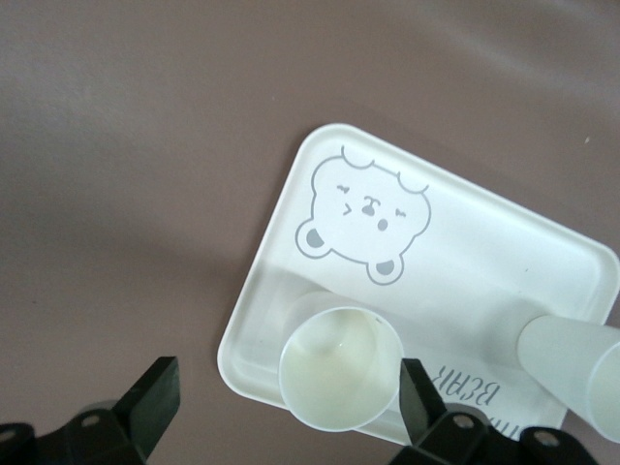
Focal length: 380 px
cup pixel - (341,366)
